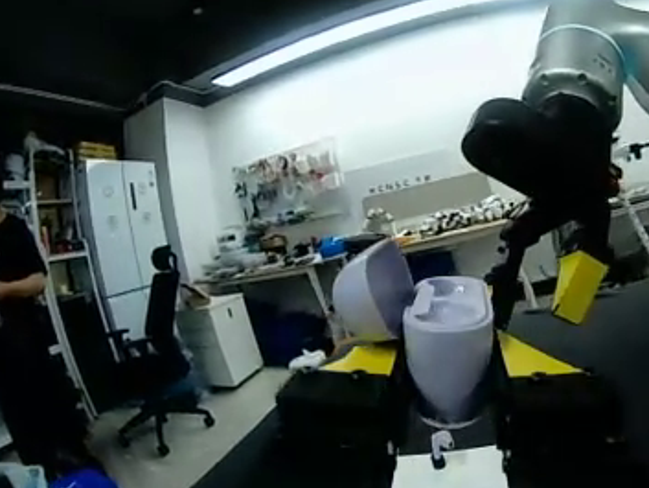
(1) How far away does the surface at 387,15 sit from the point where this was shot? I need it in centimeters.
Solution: I'd estimate 261 centimeters.
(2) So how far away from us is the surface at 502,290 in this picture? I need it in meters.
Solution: Looks like 0.28 meters.
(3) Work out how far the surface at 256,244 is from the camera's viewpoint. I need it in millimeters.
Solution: The depth is 3694 millimeters.
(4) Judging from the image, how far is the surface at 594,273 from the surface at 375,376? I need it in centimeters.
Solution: 16 centimeters or so.
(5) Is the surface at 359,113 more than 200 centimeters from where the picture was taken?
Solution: yep
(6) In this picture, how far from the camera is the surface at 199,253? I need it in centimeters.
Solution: 366 centimeters.
